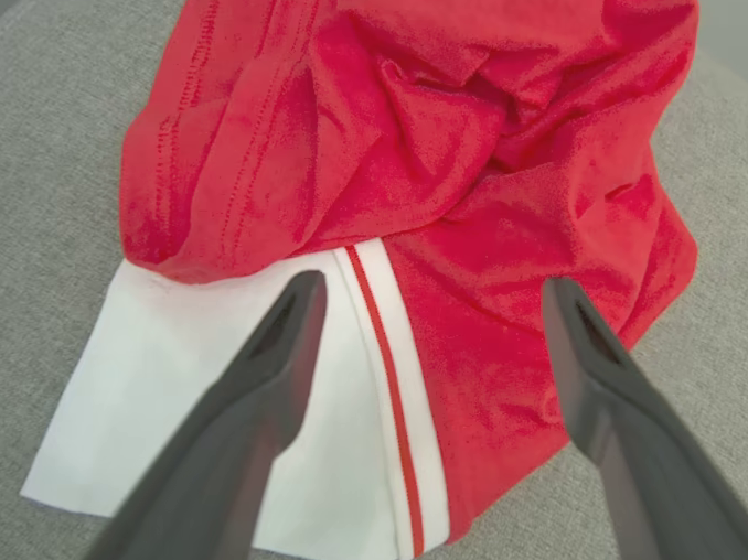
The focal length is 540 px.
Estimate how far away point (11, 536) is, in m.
0.149
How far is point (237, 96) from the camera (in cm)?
18.0
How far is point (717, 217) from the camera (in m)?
0.248
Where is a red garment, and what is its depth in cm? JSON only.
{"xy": [433, 47], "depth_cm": 16.7}
